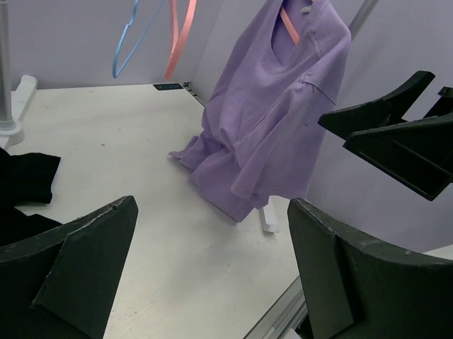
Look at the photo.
jaw tips to the purple garment at <255, 151> forward along the tool axis	207 mm.
the purple garment at <255, 151> offset left or right of the fingertips	Right: 56 mm.
